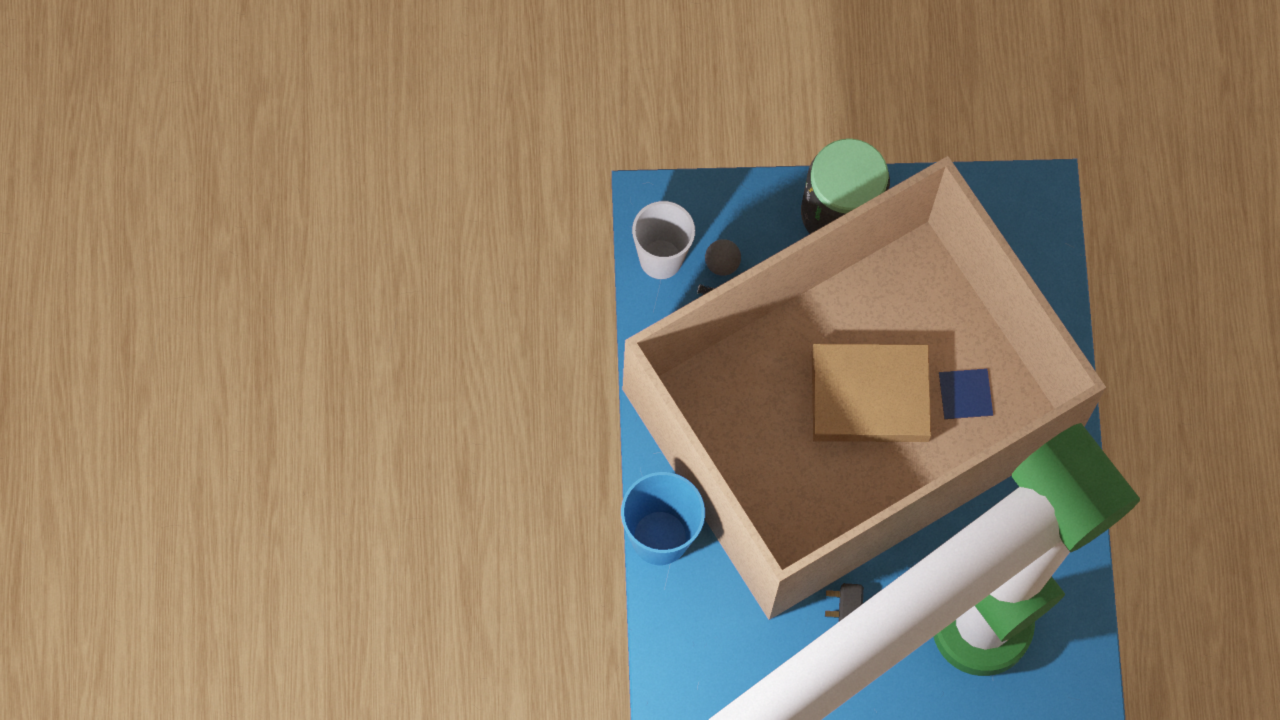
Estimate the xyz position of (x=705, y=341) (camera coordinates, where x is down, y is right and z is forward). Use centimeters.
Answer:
(-2.0, 7.1, 332.9)

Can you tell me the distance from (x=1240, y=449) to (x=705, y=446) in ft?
3.396

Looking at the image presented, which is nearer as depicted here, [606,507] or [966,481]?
[966,481]

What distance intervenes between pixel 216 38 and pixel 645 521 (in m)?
1.250

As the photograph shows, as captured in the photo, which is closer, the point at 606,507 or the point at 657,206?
the point at 657,206

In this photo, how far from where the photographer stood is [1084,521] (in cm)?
276.3

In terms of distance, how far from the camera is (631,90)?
13.789ft

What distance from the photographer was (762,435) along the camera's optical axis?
3.329 meters

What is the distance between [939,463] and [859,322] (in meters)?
0.181

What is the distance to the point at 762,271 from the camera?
3.212 meters

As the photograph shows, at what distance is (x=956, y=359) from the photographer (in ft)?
11.027

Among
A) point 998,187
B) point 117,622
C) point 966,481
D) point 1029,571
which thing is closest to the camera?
point 1029,571

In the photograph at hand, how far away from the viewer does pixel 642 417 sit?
332.4cm

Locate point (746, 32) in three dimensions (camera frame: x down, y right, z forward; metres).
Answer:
(-0.451, 0.147, 4.233)

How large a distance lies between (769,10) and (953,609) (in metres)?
1.612

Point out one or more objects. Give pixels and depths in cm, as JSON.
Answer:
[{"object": "cup", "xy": [662, 516], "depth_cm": 329.7}]

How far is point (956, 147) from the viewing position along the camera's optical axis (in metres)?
4.188

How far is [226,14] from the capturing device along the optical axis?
13.858 ft
